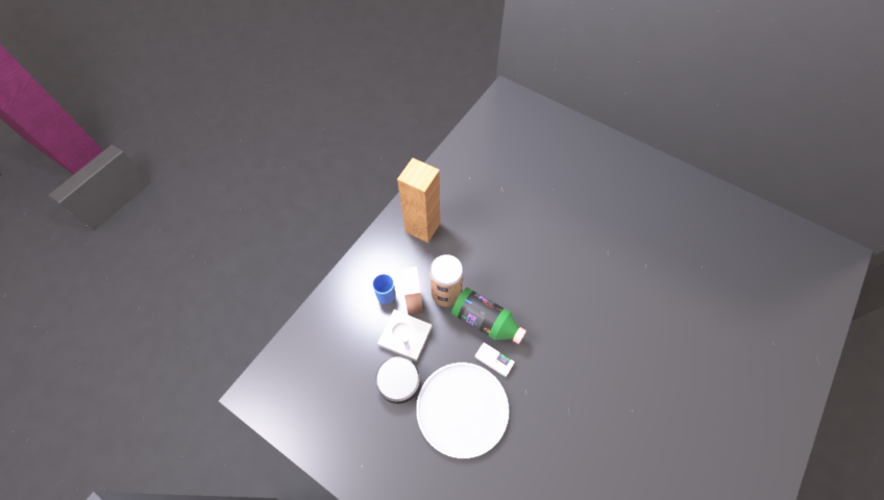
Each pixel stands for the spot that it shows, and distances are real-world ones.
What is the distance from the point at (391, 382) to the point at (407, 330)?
5 in.

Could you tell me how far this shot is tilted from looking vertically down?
28 deg.

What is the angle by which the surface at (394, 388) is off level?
0 deg.

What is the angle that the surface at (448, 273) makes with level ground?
0 deg.

